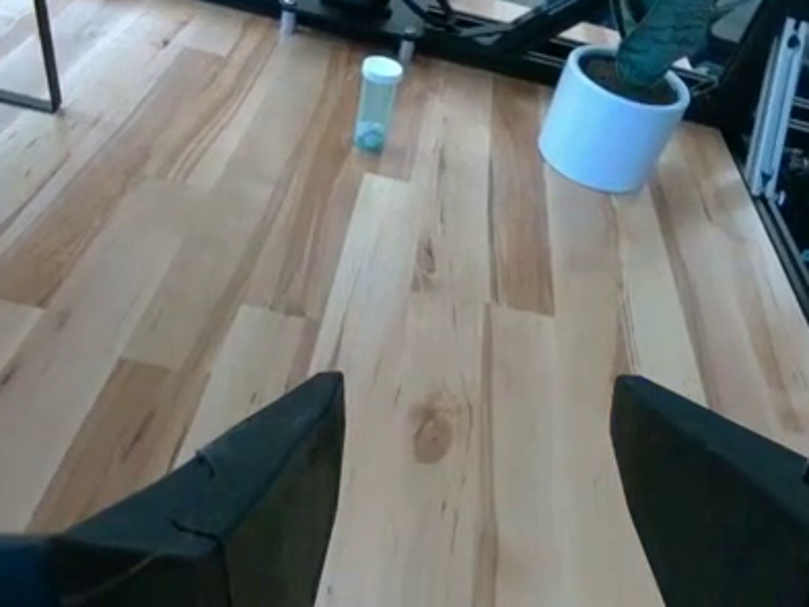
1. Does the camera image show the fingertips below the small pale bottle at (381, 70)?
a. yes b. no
a
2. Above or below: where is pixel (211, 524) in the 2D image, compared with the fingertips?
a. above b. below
b
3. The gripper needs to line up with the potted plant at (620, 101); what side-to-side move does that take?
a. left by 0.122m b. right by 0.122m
b
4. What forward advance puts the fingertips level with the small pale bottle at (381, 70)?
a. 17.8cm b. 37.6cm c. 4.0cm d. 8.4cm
b
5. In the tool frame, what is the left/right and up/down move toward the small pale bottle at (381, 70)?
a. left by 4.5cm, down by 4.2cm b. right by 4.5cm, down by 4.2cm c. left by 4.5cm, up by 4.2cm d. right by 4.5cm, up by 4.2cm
c
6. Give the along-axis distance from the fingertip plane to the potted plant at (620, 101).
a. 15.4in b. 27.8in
a
